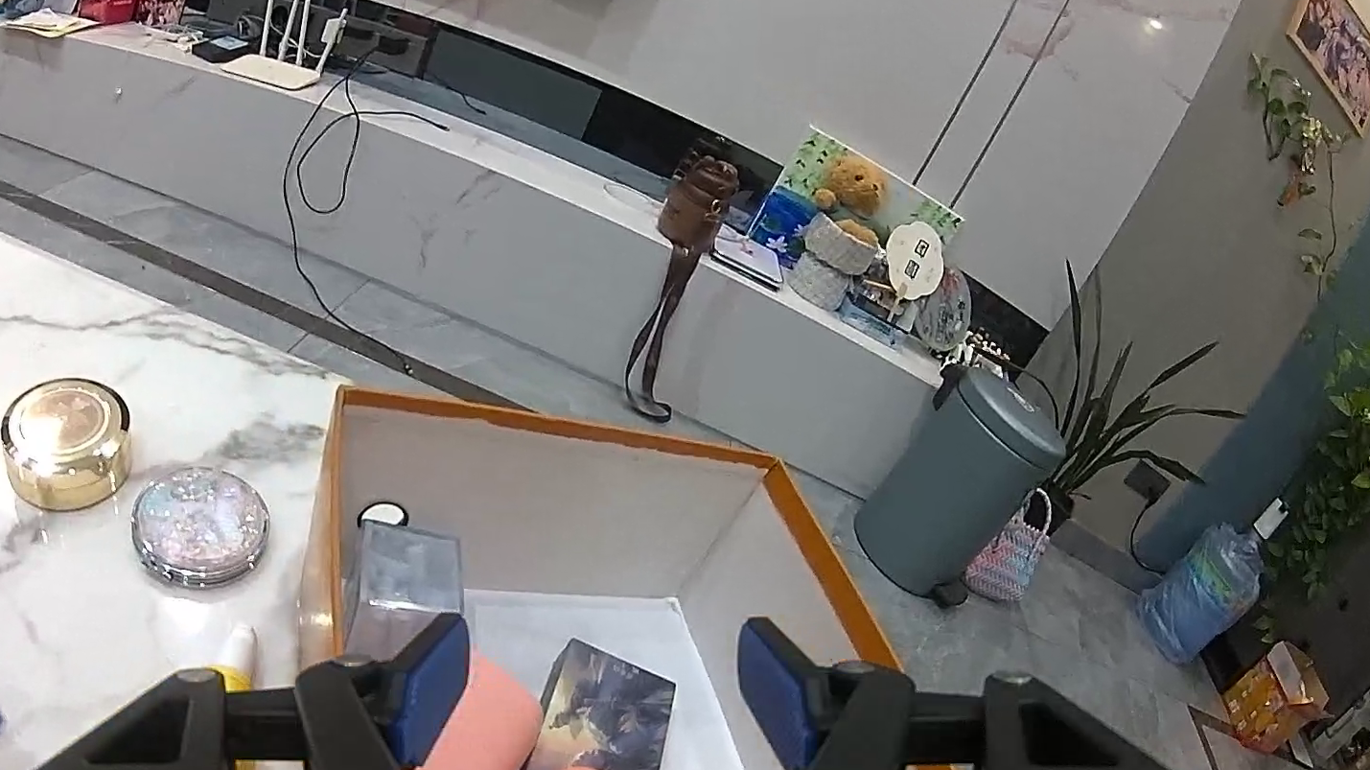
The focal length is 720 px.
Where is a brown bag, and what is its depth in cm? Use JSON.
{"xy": [694, 201], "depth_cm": 119.7}
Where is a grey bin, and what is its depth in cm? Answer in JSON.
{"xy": [987, 449], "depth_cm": 109.9}
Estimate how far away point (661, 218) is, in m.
1.263
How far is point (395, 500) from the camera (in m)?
0.298
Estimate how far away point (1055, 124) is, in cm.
116.5
